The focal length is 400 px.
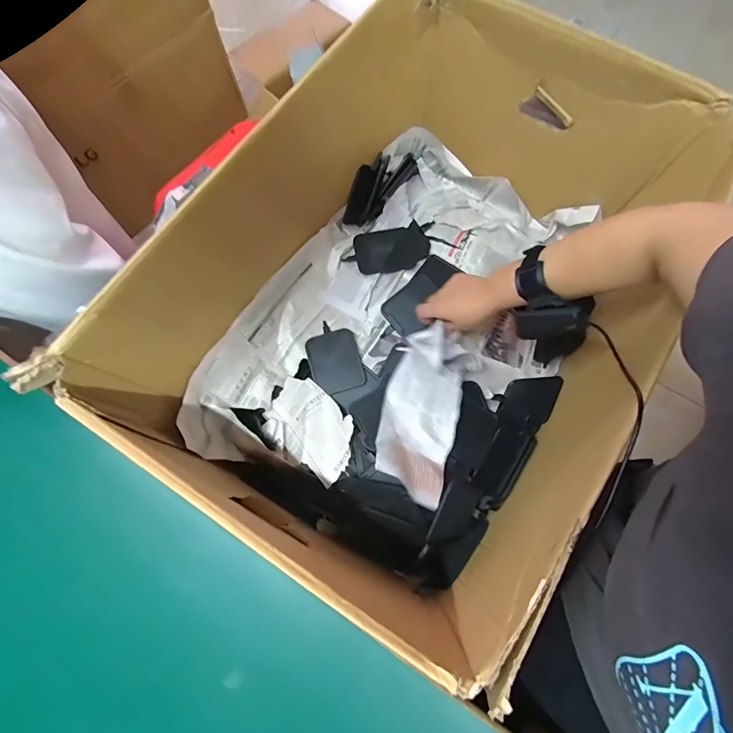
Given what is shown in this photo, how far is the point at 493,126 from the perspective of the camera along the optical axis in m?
0.60

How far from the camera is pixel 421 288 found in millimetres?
661

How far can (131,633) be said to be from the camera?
380mm

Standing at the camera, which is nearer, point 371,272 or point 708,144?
point 708,144

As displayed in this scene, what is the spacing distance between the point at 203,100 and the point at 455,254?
932 millimetres

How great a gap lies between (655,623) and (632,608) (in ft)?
0.04

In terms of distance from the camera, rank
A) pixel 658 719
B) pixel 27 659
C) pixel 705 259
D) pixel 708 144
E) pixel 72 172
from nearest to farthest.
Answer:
pixel 658 719, pixel 705 259, pixel 27 659, pixel 708 144, pixel 72 172

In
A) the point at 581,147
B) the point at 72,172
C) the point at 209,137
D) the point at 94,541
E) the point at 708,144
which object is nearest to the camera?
the point at 94,541

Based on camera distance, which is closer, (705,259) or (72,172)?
(705,259)

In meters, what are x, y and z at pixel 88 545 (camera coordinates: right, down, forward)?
(-0.265, 0.171, 0.404)

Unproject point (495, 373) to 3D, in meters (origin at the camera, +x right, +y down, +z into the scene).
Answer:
(0.215, 0.010, 0.644)

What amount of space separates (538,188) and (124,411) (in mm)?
691

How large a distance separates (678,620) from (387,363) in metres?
0.47

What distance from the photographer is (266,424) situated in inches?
24.54

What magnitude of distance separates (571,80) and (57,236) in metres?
0.67

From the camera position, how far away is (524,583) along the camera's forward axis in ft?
1.03

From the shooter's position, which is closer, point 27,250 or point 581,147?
point 27,250

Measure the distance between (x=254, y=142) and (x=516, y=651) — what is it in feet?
1.77

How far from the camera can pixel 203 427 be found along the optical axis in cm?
54.3

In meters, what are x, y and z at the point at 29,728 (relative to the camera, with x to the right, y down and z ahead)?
(-0.260, 0.280, 0.334)

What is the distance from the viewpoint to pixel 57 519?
400 mm

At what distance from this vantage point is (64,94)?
952mm

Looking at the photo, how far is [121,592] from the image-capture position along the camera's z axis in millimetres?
397
